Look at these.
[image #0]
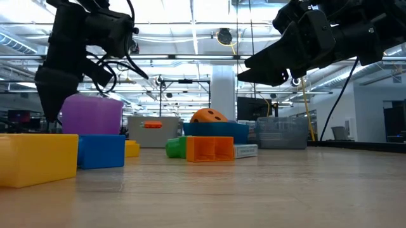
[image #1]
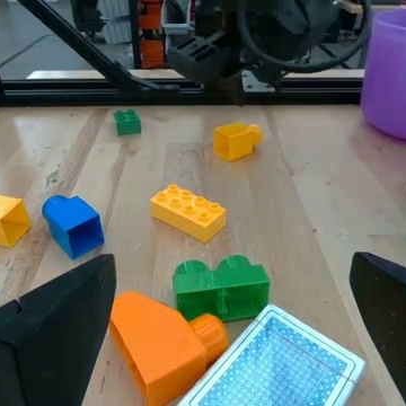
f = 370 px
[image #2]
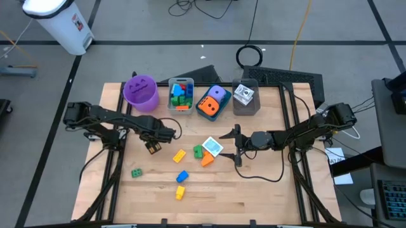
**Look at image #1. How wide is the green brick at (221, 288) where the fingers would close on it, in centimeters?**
Looks like 3.9 cm.

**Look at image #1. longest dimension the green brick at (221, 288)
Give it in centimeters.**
Around 6.3 cm long.

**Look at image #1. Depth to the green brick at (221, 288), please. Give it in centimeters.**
23.8 cm, roughly.

